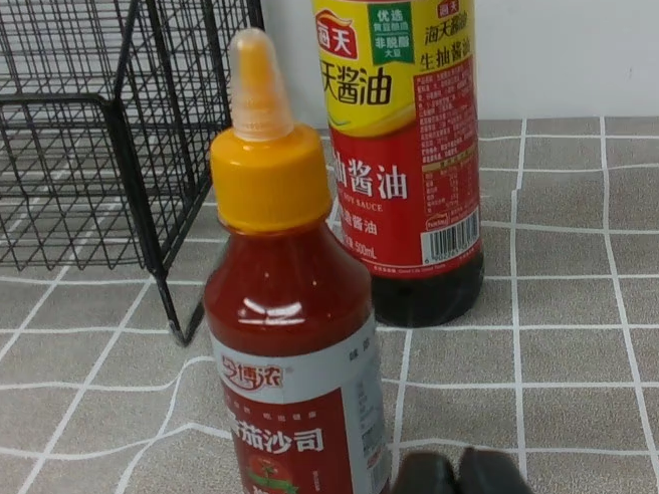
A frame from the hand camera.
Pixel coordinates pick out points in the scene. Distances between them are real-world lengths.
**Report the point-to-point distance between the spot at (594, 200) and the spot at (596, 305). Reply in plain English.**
Between the spot at (594, 200) and the spot at (596, 305), the distance is 3.8 inches.

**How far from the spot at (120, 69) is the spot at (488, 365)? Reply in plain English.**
The actual distance between the spot at (488, 365) and the spot at (120, 69) is close to 7.6 inches.

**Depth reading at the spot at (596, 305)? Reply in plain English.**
In camera coordinates, the spot at (596, 305) has a depth of 16.4 inches.

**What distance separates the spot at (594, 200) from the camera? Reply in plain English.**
The camera is separated from the spot at (594, 200) by 19.4 inches.

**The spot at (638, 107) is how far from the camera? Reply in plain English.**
The range from the camera to the spot at (638, 107) is 22.6 inches.

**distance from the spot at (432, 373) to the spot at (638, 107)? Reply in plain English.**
The vector from the spot at (432, 373) to the spot at (638, 107) has a length of 11.1 inches.

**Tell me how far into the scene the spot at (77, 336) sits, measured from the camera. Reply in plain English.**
The camera sees the spot at (77, 336) at a depth of 17.0 inches.

